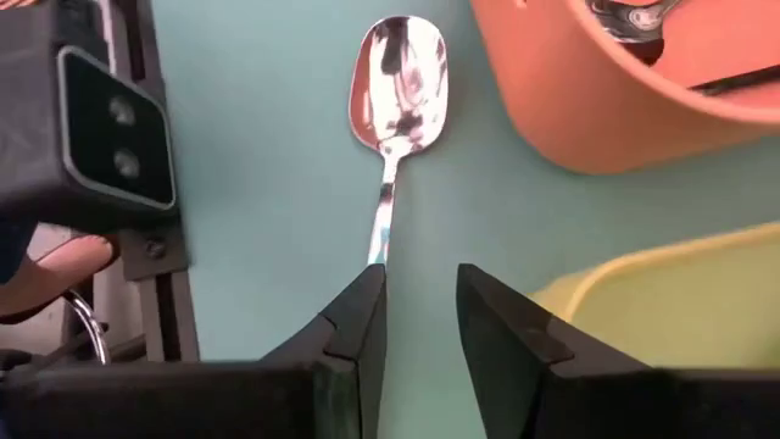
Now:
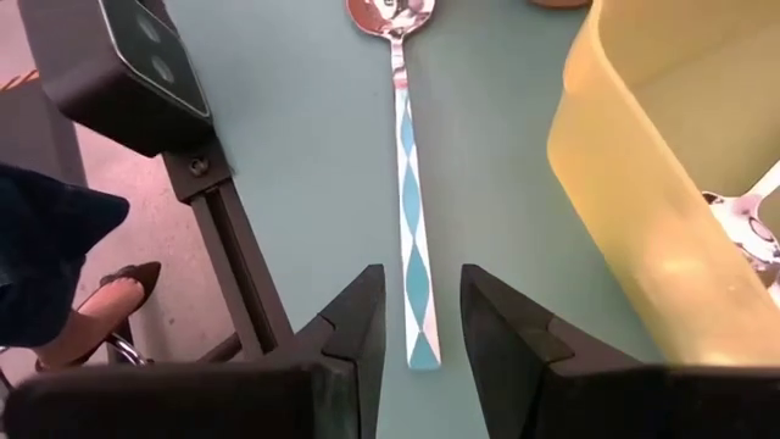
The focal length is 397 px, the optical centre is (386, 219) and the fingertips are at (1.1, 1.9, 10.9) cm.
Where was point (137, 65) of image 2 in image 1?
[91, 172]
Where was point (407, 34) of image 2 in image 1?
[403, 157]
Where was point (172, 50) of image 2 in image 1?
[147, 129]
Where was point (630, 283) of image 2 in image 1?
out of view
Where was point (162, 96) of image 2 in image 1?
[111, 202]
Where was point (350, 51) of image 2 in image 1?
[342, 158]
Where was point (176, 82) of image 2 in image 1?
[139, 172]
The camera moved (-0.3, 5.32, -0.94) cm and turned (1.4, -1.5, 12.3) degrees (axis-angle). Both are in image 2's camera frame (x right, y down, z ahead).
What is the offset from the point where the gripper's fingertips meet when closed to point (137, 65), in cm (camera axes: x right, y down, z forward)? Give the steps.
In image 1: (91, 172)
Lens distortion: small
Corrected for the turn = (91, 172) rotated by (-1.4, 1.5, -12.3) degrees = (105, 244)
Disparity in y = 244 - 65 = 179 px
Pixels from centre = 244 - 219 = 25 px
Depth = (focal length * move down - pixels from centre * move ahead) / disparity = (397 * 5.32 - 25 * (-0.94)) / 179 = (2112.04 - (-23.5)) / 179 = 2135.54 / 179 = 11.9 cm
Right of the camera ~ -7.6 cm
Down from the camera ~ -4.7 cm
From the fingertips = (right, down, depth) - fingertips = (-7.6, -4.7, 11.9) - (1.1, 1.9, 10.9) = (-8.7, -6.6, 1.0) cm
Is that point where the fingertips would close? no
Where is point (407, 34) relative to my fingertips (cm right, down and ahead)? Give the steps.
In image 1: (403, 157)
Lens distortion: small
Corrected for the turn = (403, 157) rotated by (-1.4, 1.5, -12.3) degrees = (401, 163)
Disparity in y = 163 - 34 = 129 px
Pixels from centre = 163 - 219 = -56 px
Depth = (focal length * move down - pixels from centre * move ahead) / disparity = (397 * 5.32 - (-56) * (-0.94)) / 129 = (2112.04 - 52.64) / 129 = 2059.4 / 129 = 16.0 cm
Right of the camera = (x - centre x) * depth / focal length = (407 - 386) * 16.0 / 397 = 0.8 cm
Down from the camera = (y - centre y) * depth / focal length = (34 - 219) * 16.0 / 397 = -7.5 cm
From the fingertips = (right, down, depth) - fingertips = (0.8, -7.5, 16.0) - (1.1, 1.9, 10.9) = (-0.3, -9.4, 5.1) cm
Is that point where the fingertips would close? no
